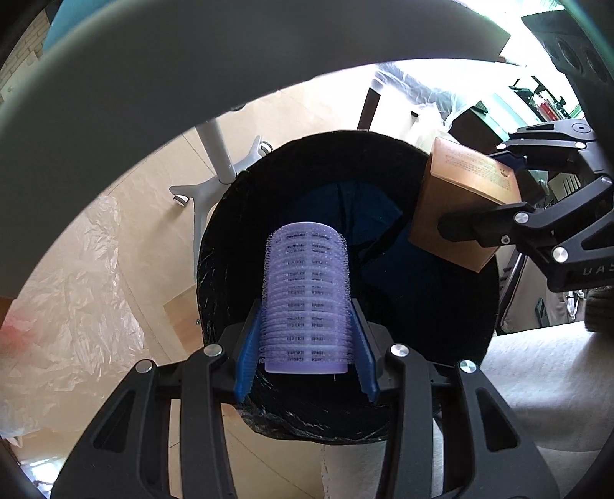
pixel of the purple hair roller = column 307, row 291
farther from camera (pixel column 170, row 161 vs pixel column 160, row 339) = pixel column 170, row 161
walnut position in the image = Can't see any walnut.
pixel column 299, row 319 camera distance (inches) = 3.6
